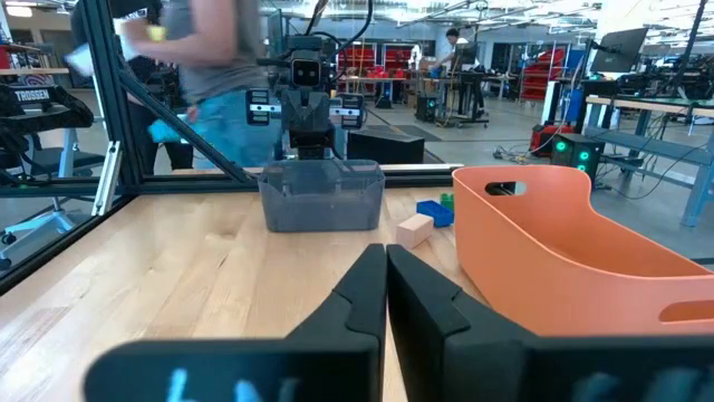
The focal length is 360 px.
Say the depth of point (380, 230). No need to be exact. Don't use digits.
fifty-six centimetres
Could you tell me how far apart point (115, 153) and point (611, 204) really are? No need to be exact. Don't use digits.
three hundred fifty-seven centimetres
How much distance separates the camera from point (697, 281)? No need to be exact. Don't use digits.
twenty-two centimetres
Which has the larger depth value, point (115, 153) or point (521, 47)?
point (521, 47)
